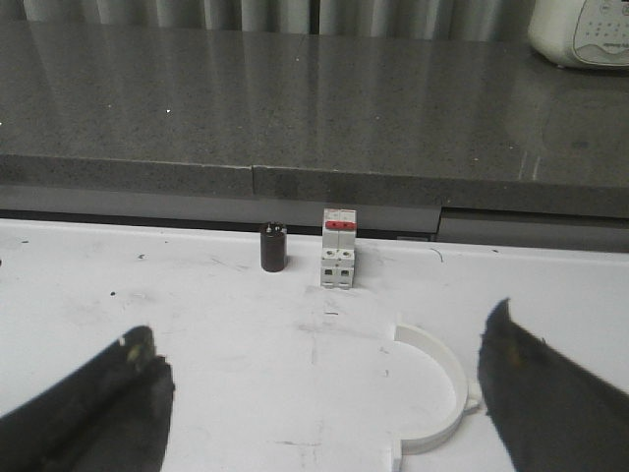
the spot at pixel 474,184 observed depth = 550 mm
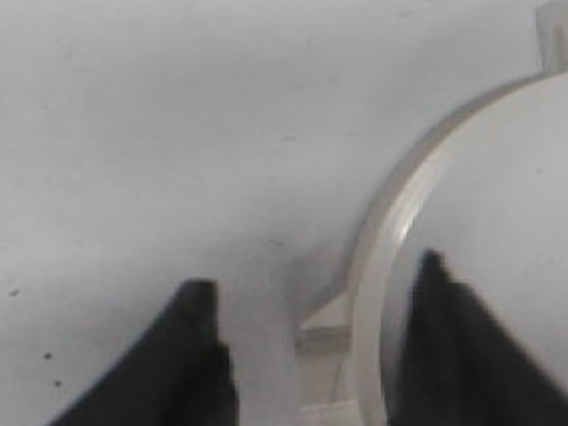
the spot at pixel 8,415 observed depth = 221 mm
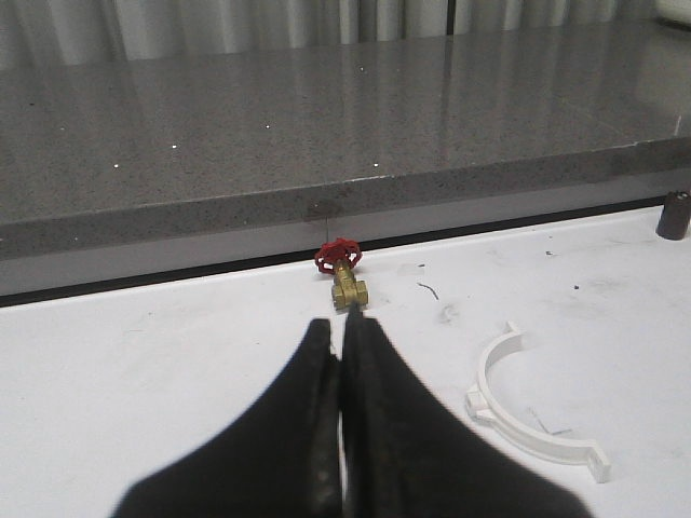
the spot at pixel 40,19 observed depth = 1020 mm
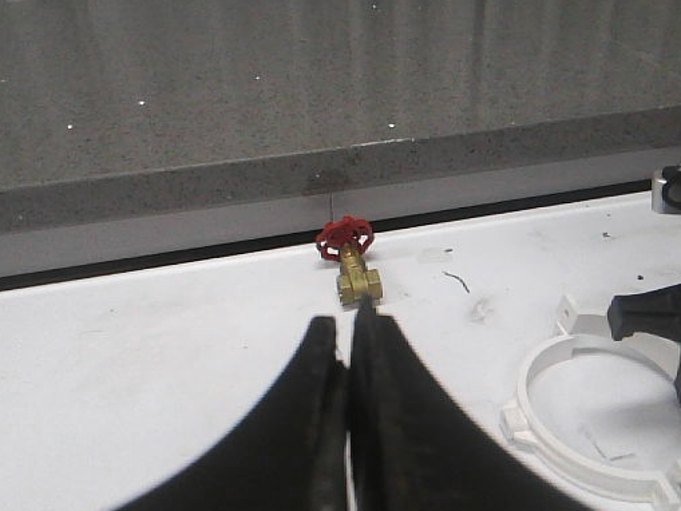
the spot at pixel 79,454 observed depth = 436 mm
